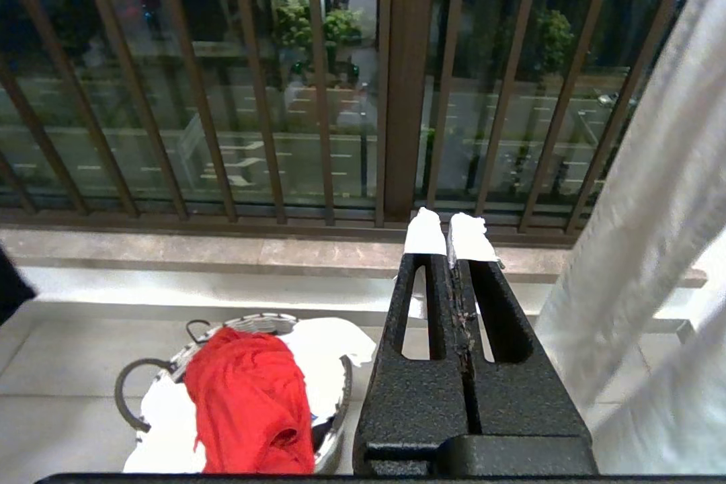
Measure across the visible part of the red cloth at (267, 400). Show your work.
Physical size ≈ 18.2 cm
Edge pixels: (196, 405), (306, 398)
Size in pixels = √((306 - 196)² + (405 - 398)²) = 110 px
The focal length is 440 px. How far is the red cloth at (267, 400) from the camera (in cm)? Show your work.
Depth = focal length · physical size / size in pixels = 440 · 18.2 / 110 = 72.8 cm
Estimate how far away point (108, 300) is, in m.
1.224
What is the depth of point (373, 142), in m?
1.012
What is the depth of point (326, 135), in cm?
98.6
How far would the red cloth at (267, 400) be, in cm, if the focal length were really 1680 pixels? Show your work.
Depth = focal length · physical size / size in pixels = 1680 · 18.2 / 110 = 278.0 cm
